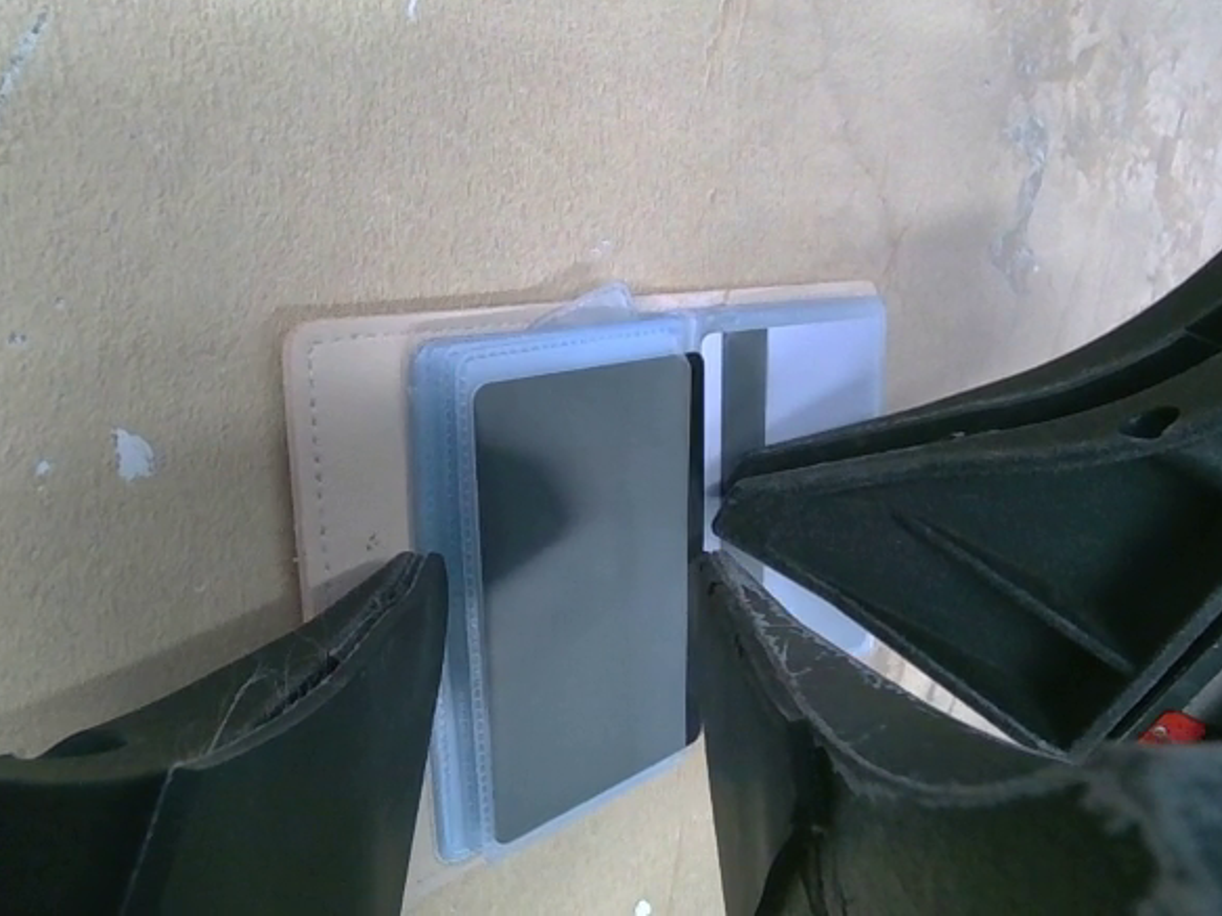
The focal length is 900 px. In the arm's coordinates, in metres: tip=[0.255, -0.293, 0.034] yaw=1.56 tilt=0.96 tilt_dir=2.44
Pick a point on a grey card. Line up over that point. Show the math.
Grey card: pixel (585, 432)
Where the gripper would land: (512, 553)
Error right in the picture: about 0.016 m
Error up in the picture: about 0.020 m
Picture right, in the arm's axes = (cos(yaw), sin(yaw)) = (cos(1.56), sin(1.56)) = (0.011, 1.000)
Picture up, in the arm's axes = (-sin(yaw), cos(yaw)) = (-1.000, 0.011)
Move = error right * picture right + error up * picture up = 0.016 * (0.011, 1.000) + 0.020 * (-1.000, 0.011) = (-0.020, 0.016) m
Target = tip + move = (0.255, -0.293) + (-0.020, 0.016) = (0.235, -0.277) m
Distance to move = sqrt((-0.020)^2 + 0.016^2) = 0.026 m
Lined up already (within 0.02 m)? 0.026 >= 0.02, so no
